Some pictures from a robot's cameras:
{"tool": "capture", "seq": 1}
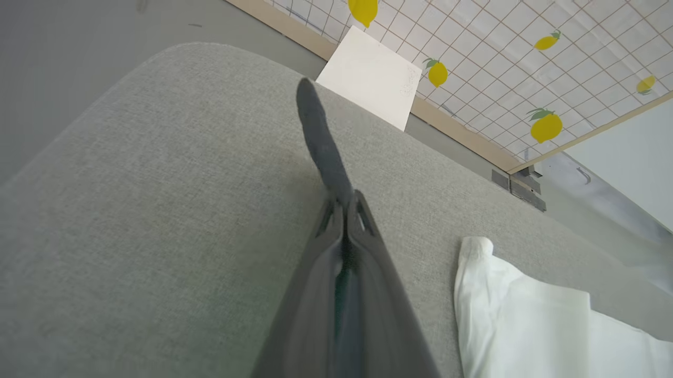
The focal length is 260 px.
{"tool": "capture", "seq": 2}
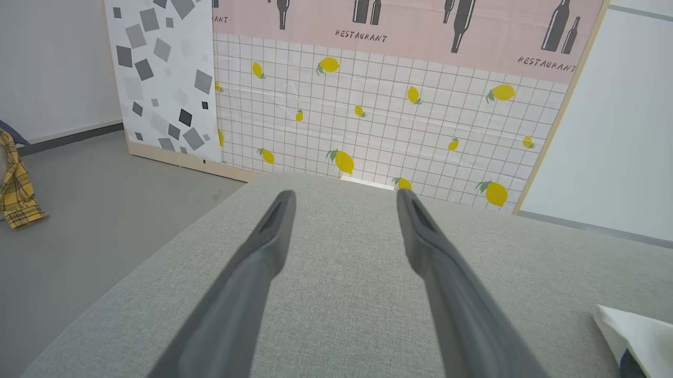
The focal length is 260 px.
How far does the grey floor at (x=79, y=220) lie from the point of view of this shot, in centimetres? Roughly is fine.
93 cm

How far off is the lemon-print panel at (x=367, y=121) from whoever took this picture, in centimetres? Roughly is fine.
98 cm

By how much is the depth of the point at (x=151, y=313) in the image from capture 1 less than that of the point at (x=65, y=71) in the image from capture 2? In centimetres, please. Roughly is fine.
115 cm

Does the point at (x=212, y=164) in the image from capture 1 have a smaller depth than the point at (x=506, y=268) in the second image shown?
Yep

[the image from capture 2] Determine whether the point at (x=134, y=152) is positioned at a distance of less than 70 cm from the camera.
Nope

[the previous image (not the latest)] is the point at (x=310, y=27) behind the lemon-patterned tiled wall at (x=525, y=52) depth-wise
Yep

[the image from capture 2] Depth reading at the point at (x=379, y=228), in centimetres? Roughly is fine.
40 cm

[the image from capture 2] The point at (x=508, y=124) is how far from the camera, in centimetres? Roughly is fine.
87 cm

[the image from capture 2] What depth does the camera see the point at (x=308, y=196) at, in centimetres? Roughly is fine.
48 cm

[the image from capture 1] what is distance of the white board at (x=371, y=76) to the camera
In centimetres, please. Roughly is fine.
62 cm

